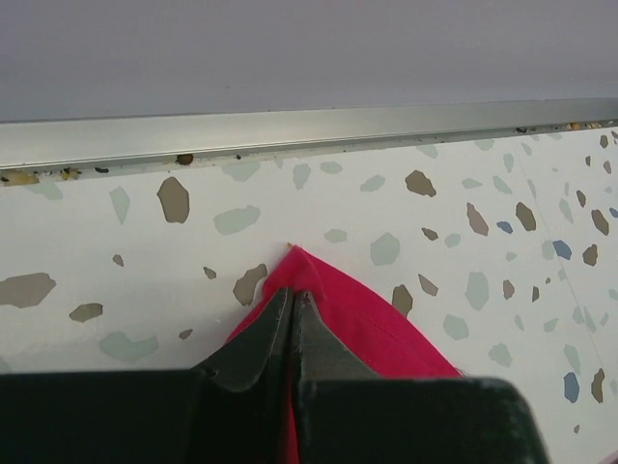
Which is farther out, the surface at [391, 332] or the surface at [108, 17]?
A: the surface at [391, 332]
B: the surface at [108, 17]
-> A
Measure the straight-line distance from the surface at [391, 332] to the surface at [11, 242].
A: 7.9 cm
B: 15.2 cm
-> B
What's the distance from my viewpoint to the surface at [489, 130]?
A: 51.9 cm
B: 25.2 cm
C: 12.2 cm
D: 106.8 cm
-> B
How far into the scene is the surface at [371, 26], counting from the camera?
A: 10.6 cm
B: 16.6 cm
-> B
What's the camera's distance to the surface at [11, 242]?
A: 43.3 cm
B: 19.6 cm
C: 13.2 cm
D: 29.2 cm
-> C
